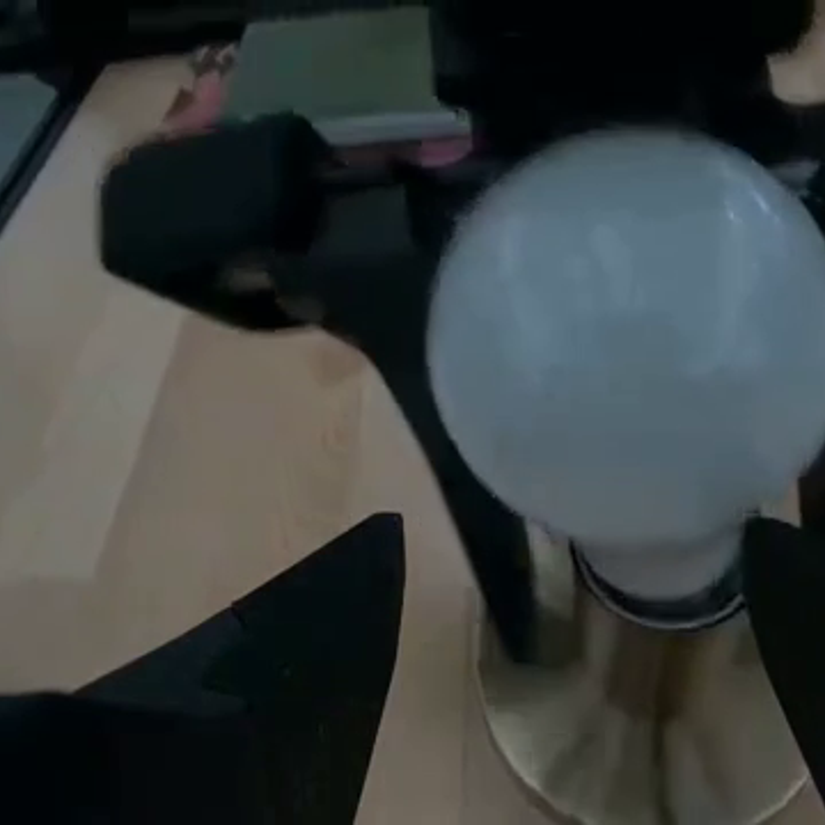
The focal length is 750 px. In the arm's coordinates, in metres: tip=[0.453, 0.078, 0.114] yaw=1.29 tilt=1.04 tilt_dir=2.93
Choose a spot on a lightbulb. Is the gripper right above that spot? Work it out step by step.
Lightbulb: at (633, 344)
Going straight down, the gripper lands at: (592, 749)
Error right in the picture ~ 0.010 m
Error up in the picture ~ 0.016 m
Picture right, in the arm's axes = (cos(yaw), sin(yaw)) = (cos(1.29), sin(1.29)) = (0.277, 0.961)
Picture up, in the arm's axes = (-sin(yaw), cos(yaw)) = (-0.961, 0.277)
Move = error right * picture right + error up * picture up = 0.010 * (0.277, 0.961) + 0.016 * (-0.961, 0.277) = (-0.013, 0.014) m
New position = tip + move = (0.453, 0.078) + (-0.013, 0.014) = (0.440, 0.092) m
Distance to move = sqrt((-0.013)**2 + 0.014**2) = 0.019 m
Lined up (within 0.02 m)? 0.019 < 0.02, so yes
